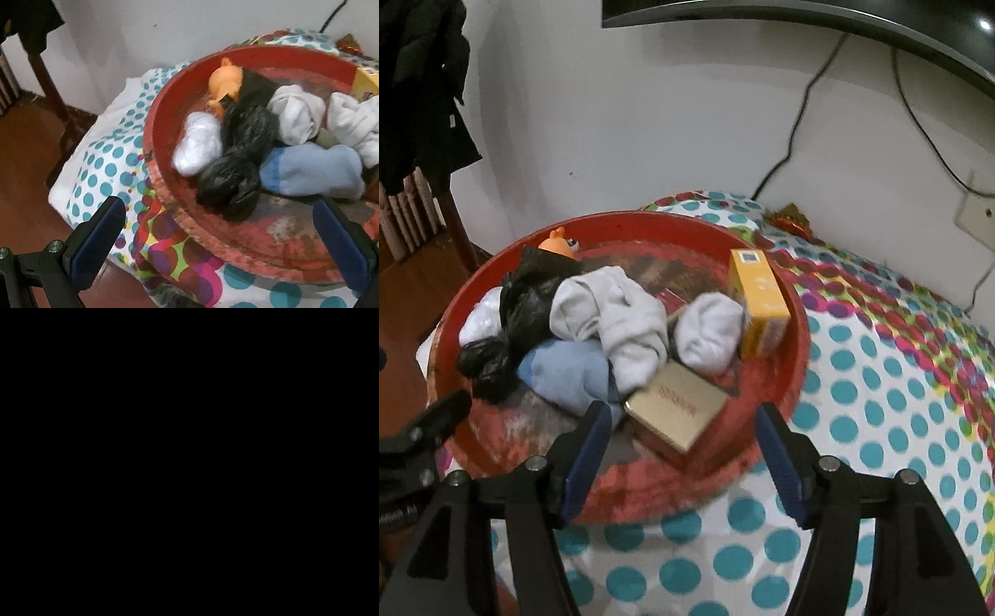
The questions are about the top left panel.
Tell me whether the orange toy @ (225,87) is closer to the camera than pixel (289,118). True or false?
false
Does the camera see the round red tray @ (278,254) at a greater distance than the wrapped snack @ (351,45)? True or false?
false
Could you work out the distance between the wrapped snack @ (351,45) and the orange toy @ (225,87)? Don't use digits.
thirty-four centimetres
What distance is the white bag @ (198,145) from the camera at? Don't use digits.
nineteen centimetres
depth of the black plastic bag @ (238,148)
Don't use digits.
nineteen centimetres
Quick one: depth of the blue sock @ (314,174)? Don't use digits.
sixteen centimetres
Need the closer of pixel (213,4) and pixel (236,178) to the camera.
pixel (236,178)
